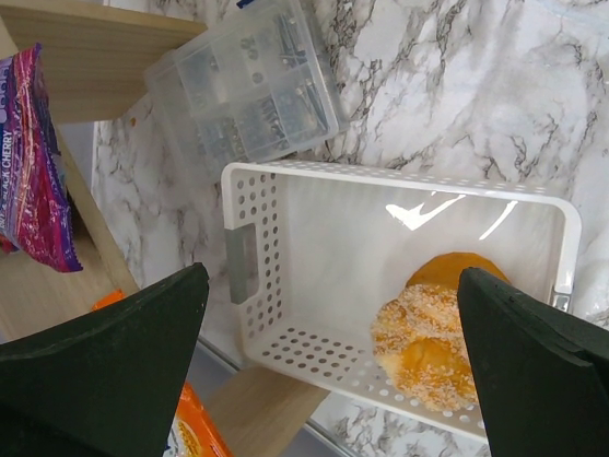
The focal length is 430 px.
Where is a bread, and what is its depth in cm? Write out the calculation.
Location: (417, 328)
Opposite edges: (416, 397), (450, 254)
Apparent size = √((450 − 416)² + (397 − 254)²) = 147 px
Actual size ≈ 12.7 cm
Distance from the camera = focal length × actual size ÷ apparent size = 430 × 12.7 ÷ 147 = 37.1 cm
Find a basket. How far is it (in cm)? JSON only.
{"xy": [326, 239], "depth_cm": 45.8}
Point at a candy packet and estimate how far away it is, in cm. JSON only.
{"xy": [35, 208], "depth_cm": 24.9}
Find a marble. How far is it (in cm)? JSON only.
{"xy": [545, 70], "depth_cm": 32.8}
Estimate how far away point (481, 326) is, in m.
0.12
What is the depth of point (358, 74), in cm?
39.6
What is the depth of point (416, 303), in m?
0.34
